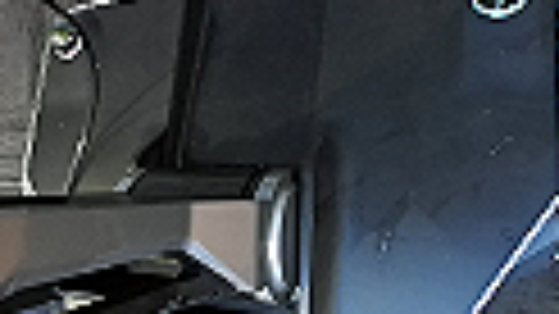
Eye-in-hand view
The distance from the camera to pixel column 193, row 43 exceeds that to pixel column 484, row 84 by 159 mm.
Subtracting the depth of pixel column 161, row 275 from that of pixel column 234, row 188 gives 72 mm.
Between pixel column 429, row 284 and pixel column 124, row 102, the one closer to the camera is pixel column 429, row 284.
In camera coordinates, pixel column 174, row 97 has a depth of 509 mm.
